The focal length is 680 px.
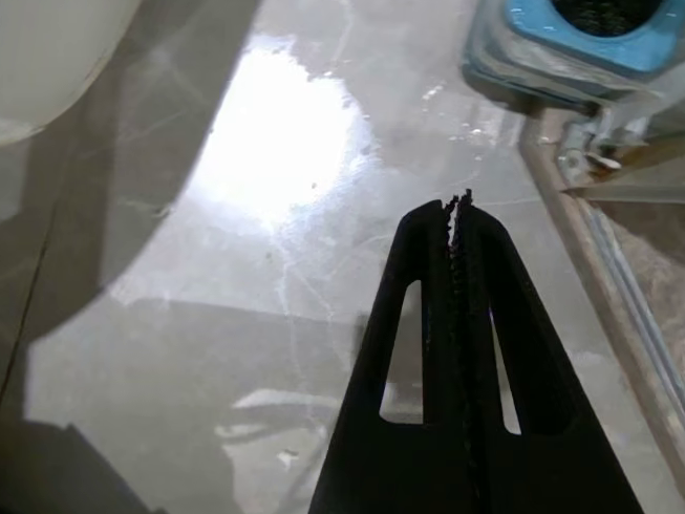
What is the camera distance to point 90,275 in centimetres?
55.5

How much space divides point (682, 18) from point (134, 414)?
489 millimetres

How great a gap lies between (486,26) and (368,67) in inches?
5.00

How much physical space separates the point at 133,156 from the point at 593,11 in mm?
355

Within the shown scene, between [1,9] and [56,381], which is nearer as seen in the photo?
[1,9]

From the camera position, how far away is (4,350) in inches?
22.09

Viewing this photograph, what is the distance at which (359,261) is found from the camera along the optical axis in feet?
1.819

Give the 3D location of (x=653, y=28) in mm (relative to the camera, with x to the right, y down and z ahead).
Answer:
(176, -129, 374)

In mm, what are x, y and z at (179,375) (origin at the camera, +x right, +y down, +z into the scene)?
(-132, 96, 562)

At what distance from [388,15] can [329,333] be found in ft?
0.853

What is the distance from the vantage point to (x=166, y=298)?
0.556 meters

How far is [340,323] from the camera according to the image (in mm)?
557

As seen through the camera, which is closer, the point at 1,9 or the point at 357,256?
the point at 1,9

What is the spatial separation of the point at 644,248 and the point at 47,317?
476 mm

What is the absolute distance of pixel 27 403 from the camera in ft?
1.851

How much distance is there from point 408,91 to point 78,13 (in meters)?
0.246

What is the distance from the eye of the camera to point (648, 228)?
511 millimetres

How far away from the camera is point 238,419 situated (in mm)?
564

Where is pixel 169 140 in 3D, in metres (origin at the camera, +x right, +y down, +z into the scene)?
(-0.136, -0.093, 0.545)

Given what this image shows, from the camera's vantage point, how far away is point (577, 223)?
51.8 cm
